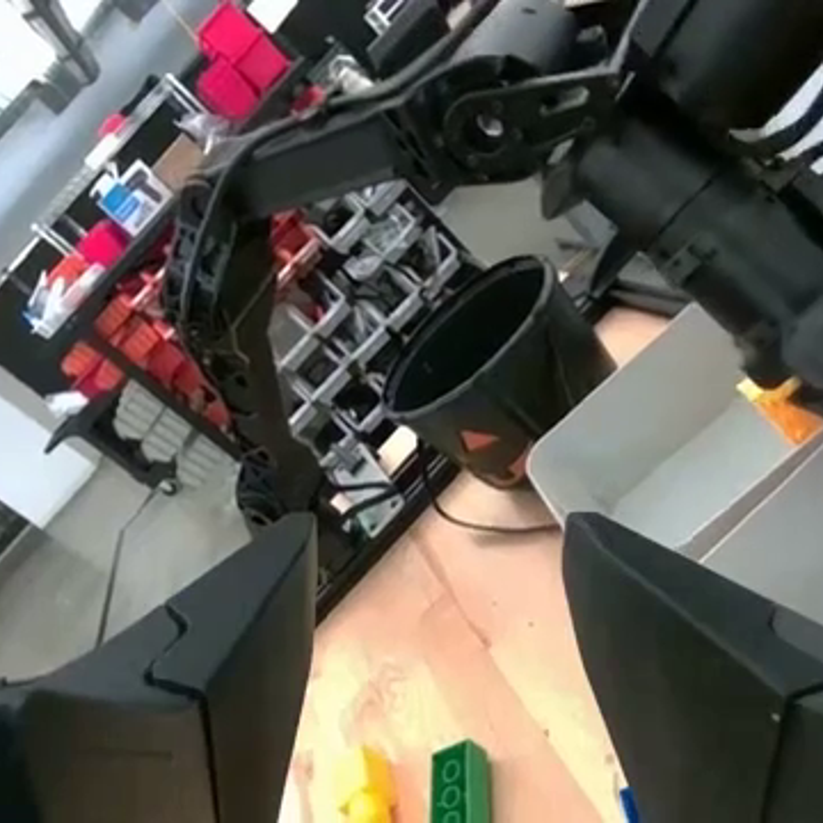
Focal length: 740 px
camera image wise should i go up or down to be aiming at the green block
Answer: Down.
quick check: the green block left or right of the tool tip
Answer: Right.
Quick one: depth of the green block?
Answer: 455 mm.
